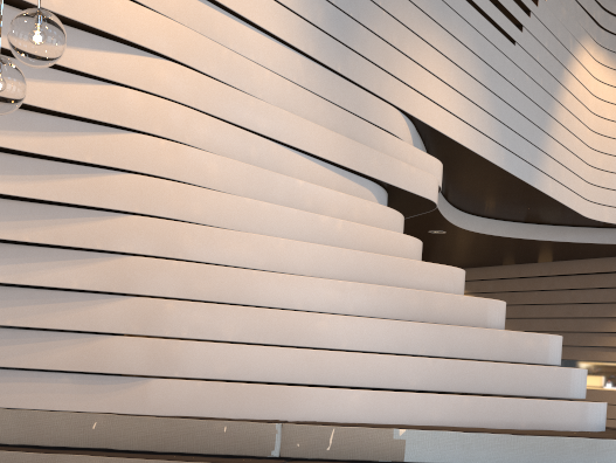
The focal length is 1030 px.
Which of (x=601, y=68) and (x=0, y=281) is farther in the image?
(x=601, y=68)

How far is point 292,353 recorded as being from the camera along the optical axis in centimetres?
491

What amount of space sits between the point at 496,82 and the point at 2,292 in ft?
16.9

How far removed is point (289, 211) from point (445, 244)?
7396 millimetres

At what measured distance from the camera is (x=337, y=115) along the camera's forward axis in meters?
6.17

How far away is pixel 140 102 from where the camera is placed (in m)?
4.65

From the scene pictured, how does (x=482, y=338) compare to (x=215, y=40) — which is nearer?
(x=215, y=40)

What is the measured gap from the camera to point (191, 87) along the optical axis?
16.1ft

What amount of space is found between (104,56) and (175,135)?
0.50 m

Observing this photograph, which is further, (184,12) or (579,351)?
(579,351)

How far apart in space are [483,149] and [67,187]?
4.53 m

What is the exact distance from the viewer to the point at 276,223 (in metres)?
5.26

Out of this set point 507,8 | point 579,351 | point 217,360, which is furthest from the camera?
point 579,351

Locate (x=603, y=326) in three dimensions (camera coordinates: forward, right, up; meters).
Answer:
(12.95, 3.69, -1.20)

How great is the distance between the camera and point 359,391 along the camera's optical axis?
16.2 feet

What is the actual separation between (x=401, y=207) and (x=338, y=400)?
2878mm

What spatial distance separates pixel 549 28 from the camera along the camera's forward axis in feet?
31.9

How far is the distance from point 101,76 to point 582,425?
3.09 meters

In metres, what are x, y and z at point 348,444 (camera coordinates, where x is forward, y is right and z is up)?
(4.73, 0.19, -0.99)

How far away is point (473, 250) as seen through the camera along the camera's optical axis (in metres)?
12.9

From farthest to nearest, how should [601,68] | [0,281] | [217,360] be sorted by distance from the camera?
1. [601,68]
2. [217,360]
3. [0,281]

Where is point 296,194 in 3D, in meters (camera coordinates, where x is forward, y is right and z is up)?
(5.53, -0.06, 0.19)

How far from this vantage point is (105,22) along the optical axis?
448 centimetres
